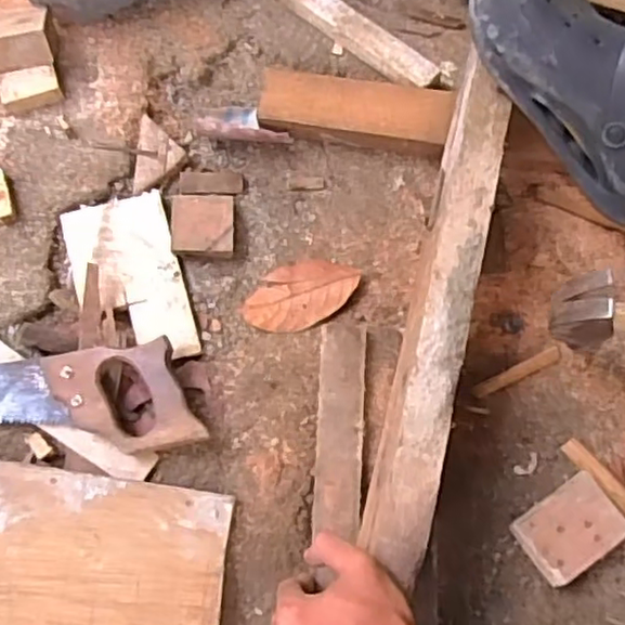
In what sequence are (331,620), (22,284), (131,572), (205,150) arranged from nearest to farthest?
(331,620), (131,572), (22,284), (205,150)

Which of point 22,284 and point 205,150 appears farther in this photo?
point 205,150

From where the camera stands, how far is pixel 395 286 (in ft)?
2.245

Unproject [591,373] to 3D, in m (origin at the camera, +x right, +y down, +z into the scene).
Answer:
(0.252, 0.053, 0.659)

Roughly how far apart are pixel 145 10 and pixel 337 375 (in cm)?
47.1

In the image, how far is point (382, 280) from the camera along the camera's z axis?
0.685 m

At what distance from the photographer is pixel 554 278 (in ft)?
2.228

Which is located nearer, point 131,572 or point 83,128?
point 131,572

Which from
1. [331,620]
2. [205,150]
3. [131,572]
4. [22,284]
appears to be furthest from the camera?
[205,150]

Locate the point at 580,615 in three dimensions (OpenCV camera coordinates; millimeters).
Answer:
(216, 244, 605)

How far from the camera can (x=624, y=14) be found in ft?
2.315

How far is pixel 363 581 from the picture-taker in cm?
48.8

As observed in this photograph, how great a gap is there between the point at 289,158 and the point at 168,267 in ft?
0.557

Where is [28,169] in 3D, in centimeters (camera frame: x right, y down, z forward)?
(-29.1, -14.7, 70.8)

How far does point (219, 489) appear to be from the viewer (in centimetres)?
62.7

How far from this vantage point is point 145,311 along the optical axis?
26.59 inches

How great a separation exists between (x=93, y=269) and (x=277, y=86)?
256 millimetres

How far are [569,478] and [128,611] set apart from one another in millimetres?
383

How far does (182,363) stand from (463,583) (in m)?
0.308

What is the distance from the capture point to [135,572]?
597 millimetres

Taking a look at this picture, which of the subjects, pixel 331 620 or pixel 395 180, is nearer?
pixel 331 620

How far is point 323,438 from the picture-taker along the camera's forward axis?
0.591 metres

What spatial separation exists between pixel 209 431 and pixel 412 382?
0.200 metres
